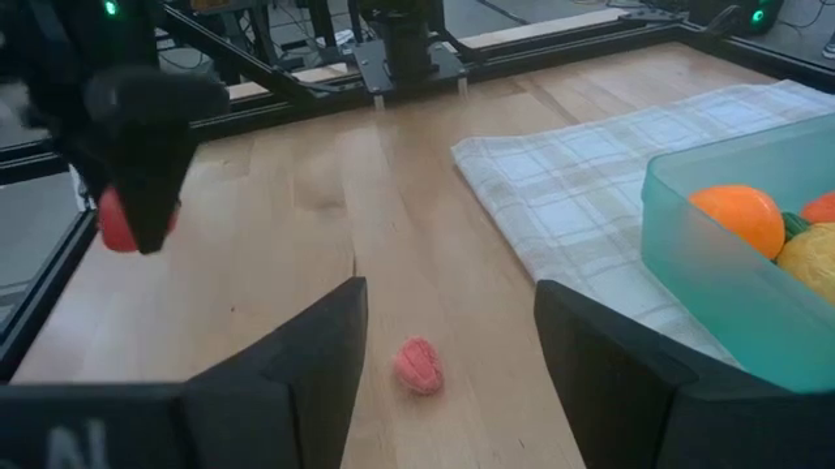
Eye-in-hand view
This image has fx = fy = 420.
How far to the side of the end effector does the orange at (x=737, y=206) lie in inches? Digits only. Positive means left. -6.6
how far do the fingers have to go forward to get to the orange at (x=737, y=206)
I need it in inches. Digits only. 5.0
